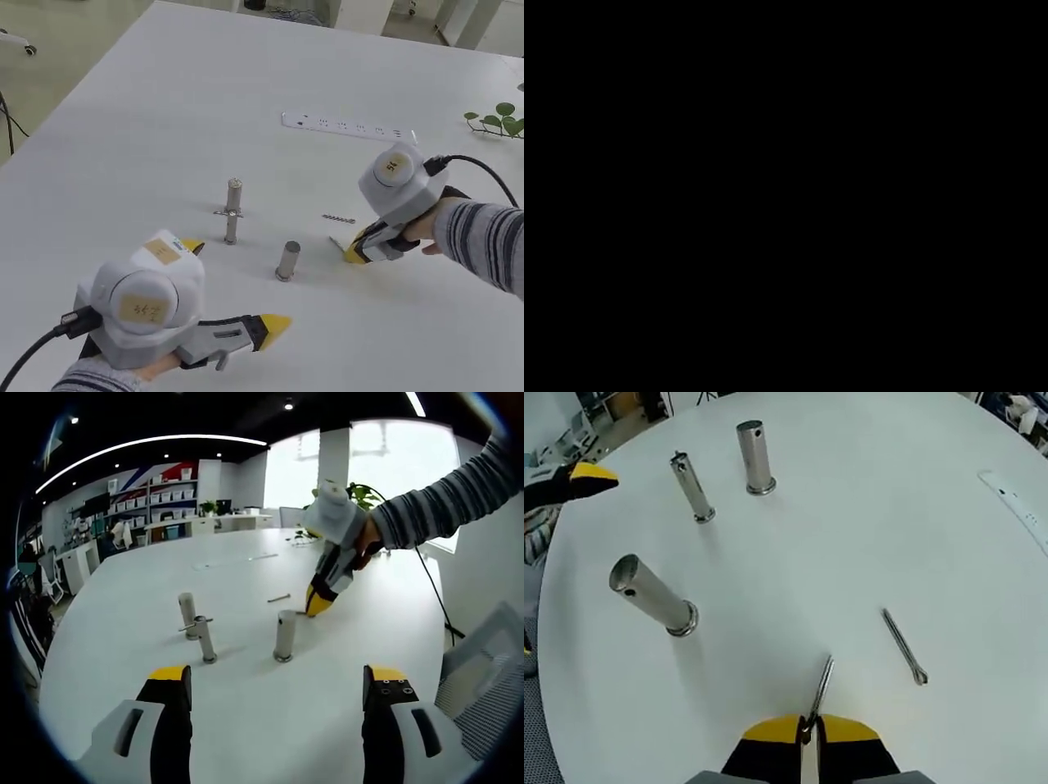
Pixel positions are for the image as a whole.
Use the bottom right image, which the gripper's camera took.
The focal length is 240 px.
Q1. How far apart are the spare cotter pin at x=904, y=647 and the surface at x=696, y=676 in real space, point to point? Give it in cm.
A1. 12.8

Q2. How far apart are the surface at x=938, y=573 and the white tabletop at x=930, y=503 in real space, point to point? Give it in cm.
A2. 7.9

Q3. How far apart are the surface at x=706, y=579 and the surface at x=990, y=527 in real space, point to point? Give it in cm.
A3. 26.6

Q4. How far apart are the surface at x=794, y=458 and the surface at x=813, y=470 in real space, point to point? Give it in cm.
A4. 3.1

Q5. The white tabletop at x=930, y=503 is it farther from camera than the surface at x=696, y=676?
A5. Yep

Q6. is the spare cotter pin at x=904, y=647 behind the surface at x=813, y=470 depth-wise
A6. Nope

